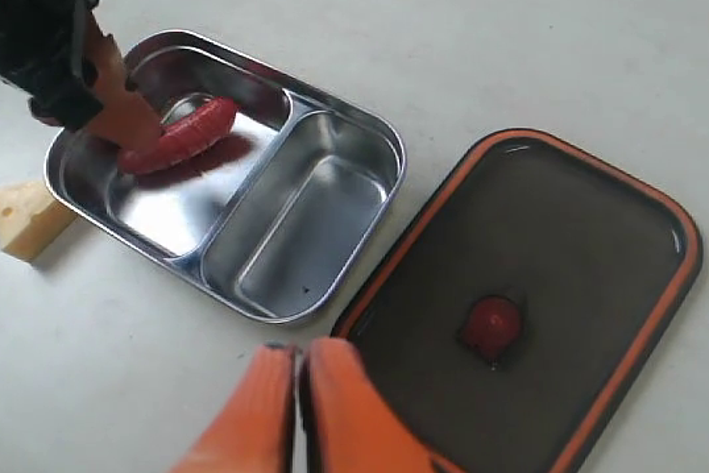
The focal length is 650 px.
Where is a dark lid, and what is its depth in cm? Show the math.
Pixel: (505, 328)
Edge pixels: (426, 443), (605, 165)
Size in pixels = sqrt((605 - 426)^2 + (443 - 165)^2) = 331 px
Physical size: about 20.8 cm
Distance from the camera = focal length * physical size / size in pixels = 650 * 20.8 / 331 = 40.8 cm
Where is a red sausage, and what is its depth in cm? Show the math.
Pixel: (203, 128)
Edge pixels: (124, 172), (238, 108)
Size in pixels = sqrt((238 - 124)^2 + (172 - 108)^2) = 131 px
Physical size: about 9.6 cm
Distance from the camera = focal length * physical size / size in pixels = 650 * 9.6 / 131 = 47.6 cm
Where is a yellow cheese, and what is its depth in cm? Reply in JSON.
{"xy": [27, 216], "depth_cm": 45.2}
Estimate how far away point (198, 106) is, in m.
0.502
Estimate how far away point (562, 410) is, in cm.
37.1
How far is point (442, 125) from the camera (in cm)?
46.4
